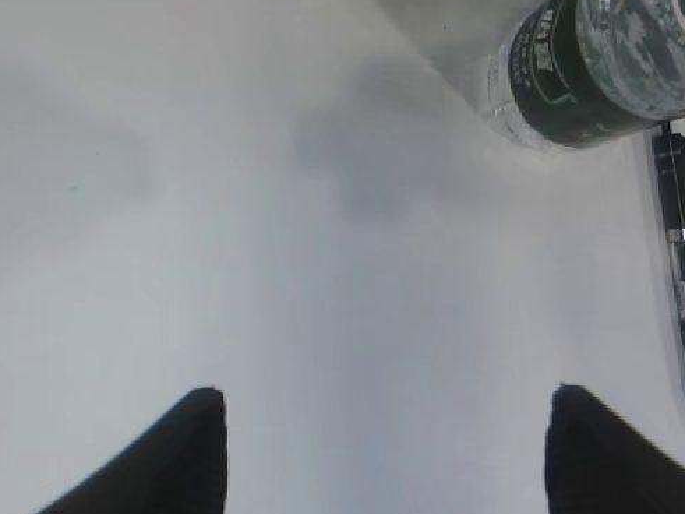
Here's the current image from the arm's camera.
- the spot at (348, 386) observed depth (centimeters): 28
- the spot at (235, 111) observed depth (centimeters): 27
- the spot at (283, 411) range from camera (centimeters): 28
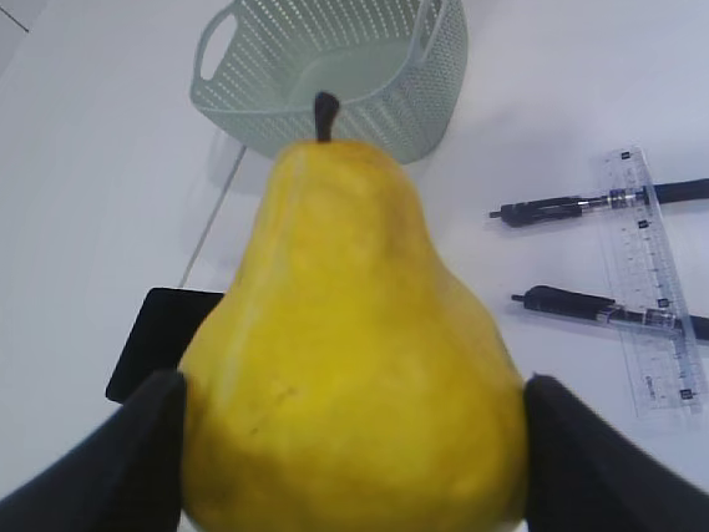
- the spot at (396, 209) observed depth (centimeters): 10
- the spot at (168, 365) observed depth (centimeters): 37
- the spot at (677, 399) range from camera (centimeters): 32
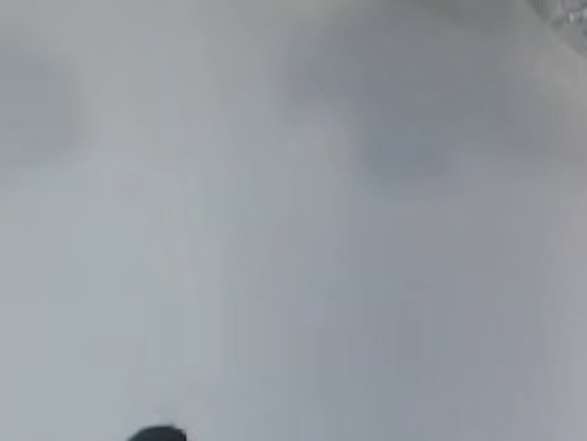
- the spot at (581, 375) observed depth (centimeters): 29
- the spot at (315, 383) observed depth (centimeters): 28
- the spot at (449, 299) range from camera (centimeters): 28
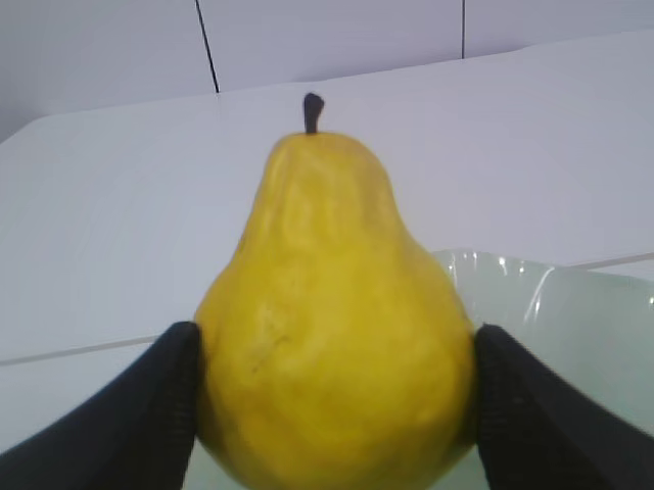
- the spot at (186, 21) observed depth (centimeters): 74
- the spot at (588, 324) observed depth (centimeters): 20
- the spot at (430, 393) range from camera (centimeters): 9
